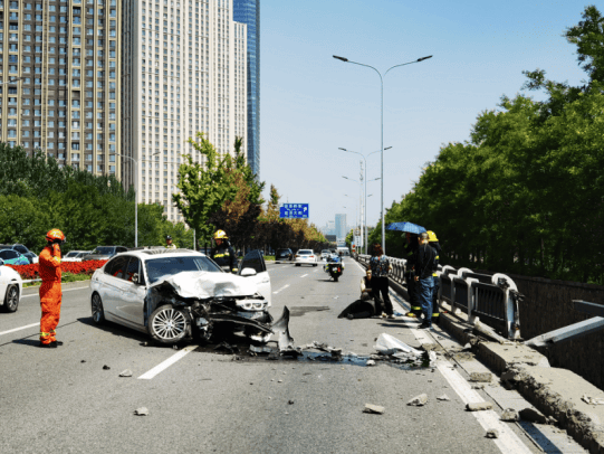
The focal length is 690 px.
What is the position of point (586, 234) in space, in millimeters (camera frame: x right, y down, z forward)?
(6634, 157, 16877)

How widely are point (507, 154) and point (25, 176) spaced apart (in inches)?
2273

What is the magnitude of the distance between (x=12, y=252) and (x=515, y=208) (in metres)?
22.1

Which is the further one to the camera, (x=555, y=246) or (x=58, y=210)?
(x=58, y=210)

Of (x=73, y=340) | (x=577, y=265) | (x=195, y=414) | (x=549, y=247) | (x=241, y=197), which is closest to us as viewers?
(x=195, y=414)

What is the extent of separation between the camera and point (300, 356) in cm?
998

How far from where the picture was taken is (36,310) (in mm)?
16116

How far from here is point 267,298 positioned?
11630mm

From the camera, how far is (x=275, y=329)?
1062cm

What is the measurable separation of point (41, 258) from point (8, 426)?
16.1 ft

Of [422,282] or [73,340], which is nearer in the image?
[73,340]

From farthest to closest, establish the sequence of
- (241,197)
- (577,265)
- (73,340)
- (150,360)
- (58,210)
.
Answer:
(241,197) → (58,210) → (577,265) → (73,340) → (150,360)

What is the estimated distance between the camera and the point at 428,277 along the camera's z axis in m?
14.4

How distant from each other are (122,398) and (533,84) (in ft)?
95.8

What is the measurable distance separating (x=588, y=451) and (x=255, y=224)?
64.6m

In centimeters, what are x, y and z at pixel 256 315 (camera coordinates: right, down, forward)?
(-71, 136, 1058)

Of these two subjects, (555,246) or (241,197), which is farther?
(241,197)

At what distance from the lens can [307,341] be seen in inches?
452

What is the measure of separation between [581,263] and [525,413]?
12170 millimetres

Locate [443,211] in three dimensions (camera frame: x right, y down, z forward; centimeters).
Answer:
(762, -84, 3821)

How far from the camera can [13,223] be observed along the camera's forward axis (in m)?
48.7

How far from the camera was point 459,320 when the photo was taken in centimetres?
1438

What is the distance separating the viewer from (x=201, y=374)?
844cm
